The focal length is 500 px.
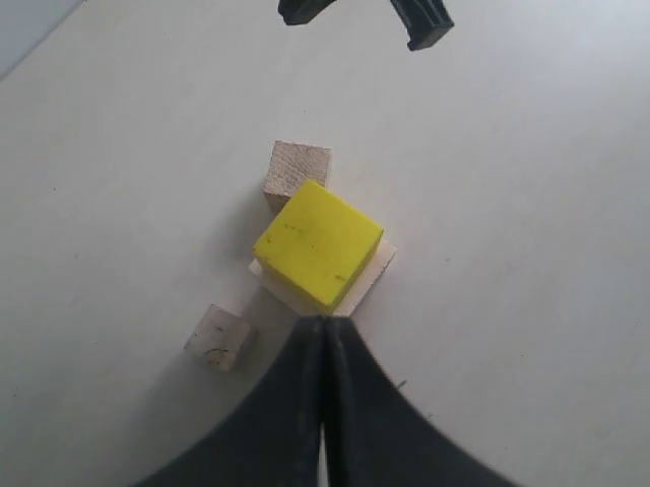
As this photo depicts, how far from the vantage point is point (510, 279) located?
17.25 inches

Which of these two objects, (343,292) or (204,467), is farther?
(343,292)

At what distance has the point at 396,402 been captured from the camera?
8.1 cm

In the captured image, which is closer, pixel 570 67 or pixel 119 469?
pixel 119 469

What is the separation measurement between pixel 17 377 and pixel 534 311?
1.433 ft

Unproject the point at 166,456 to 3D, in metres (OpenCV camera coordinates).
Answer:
(-0.125, 0.187, 0.401)

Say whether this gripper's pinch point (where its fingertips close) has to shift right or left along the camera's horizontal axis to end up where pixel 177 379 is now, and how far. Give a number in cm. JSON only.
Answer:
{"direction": "left", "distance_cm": 12.2}

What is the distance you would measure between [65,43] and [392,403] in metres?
0.548

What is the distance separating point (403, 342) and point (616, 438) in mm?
181

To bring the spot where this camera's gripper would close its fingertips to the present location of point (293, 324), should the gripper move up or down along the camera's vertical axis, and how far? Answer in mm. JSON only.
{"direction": "down", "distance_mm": 57}

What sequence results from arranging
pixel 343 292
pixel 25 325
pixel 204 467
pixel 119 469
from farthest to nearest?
1. pixel 25 325
2. pixel 119 469
3. pixel 343 292
4. pixel 204 467

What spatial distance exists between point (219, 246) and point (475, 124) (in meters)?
0.267

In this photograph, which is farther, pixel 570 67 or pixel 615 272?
pixel 570 67

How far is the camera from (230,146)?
18.73 inches

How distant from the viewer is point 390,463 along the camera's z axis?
63 millimetres

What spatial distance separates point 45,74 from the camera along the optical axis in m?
0.499

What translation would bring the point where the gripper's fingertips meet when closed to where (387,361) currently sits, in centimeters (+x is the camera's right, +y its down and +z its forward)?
(5.2, 8.6, 30.0)

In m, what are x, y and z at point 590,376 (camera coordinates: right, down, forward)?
(0.220, 0.128, 0.415)

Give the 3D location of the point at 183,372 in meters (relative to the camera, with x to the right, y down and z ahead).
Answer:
(-0.116, 0.127, 0.418)

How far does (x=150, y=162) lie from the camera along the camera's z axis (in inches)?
18.56

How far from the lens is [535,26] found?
0.510 meters

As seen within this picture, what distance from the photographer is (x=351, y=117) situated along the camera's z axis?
0.484m

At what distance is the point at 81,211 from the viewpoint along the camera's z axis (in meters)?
0.459

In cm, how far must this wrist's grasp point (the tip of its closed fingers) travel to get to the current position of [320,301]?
17.7

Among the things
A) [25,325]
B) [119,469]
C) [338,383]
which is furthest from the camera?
[25,325]

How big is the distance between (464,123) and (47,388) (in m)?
0.435

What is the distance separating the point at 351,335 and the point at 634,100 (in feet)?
1.643
